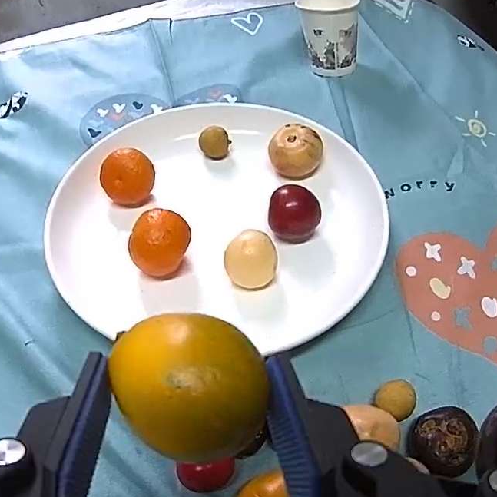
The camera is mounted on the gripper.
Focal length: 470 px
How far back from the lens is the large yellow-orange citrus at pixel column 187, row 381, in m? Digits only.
0.102
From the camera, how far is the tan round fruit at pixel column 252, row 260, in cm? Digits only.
30.5
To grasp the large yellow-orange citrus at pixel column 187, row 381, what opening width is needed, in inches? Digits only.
1.5
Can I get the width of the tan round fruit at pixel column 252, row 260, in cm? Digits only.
3.5
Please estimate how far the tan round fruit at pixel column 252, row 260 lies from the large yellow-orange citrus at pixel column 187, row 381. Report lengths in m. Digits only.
0.208
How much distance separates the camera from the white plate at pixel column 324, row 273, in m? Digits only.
0.322
